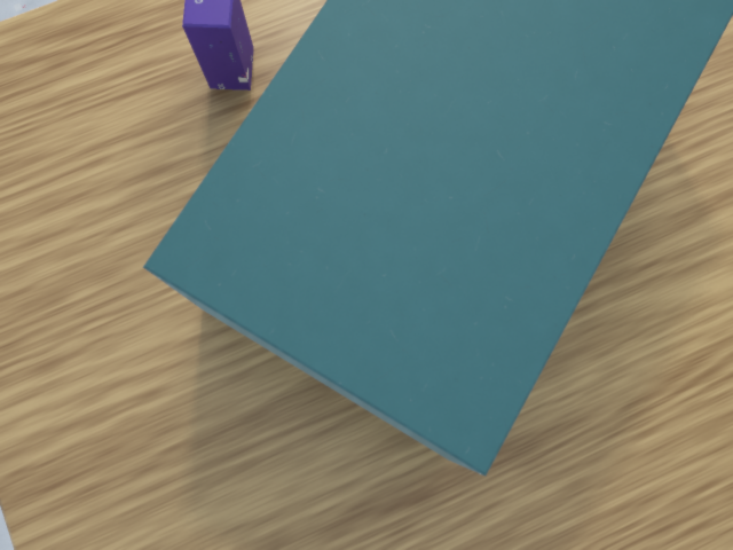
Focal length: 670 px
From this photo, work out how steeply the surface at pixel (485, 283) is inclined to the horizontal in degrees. Approx. 0 degrees
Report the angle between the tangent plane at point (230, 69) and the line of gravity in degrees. Approx. 0 degrees
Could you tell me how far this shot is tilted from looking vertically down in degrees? Approx. 12 degrees
